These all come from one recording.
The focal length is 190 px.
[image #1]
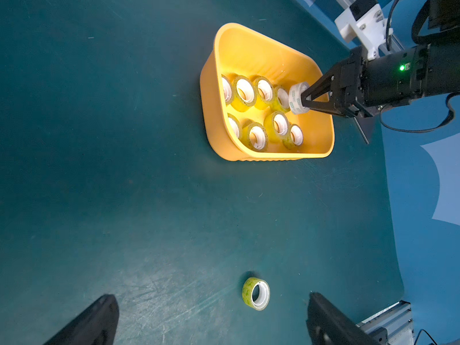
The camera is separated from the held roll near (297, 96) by 34.9 centimeters.
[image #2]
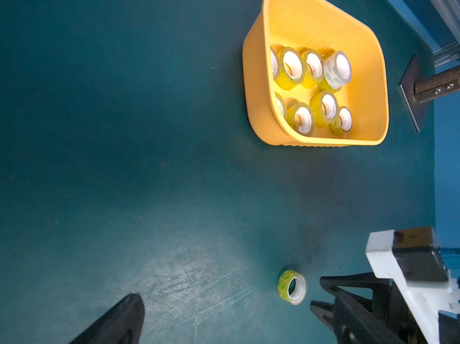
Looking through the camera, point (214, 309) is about 21.4 centimeters away.
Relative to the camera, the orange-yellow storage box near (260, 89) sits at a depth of 20.5 centimeters.
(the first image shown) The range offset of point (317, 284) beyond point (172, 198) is 13.9 centimeters.
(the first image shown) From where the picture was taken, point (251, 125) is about 30.1 centimeters away.
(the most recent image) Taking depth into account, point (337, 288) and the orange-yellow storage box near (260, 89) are 24.2 centimeters apart.
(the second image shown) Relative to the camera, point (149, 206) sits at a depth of 19.3 centimeters.
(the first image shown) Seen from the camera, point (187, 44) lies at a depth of 28.4 centimeters.
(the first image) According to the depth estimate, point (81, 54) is 20.0 centimeters from the camera.
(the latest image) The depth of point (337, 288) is 23.0 centimeters.
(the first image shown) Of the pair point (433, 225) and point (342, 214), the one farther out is point (433, 225).
